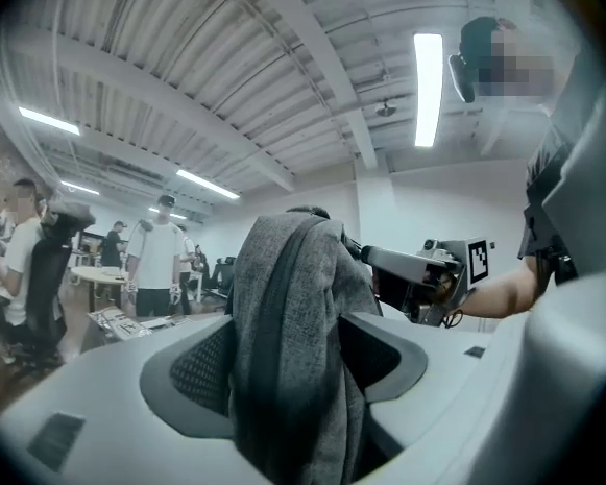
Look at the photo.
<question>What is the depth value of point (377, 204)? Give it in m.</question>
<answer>2.214</answer>
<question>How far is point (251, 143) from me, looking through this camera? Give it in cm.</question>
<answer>211.0</answer>
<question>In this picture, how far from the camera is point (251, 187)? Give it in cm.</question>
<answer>366.5</answer>
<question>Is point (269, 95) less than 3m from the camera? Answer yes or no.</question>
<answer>Yes.</answer>
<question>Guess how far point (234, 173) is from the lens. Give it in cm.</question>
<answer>301.4</answer>
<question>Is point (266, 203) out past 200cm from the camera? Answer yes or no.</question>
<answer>Yes.</answer>
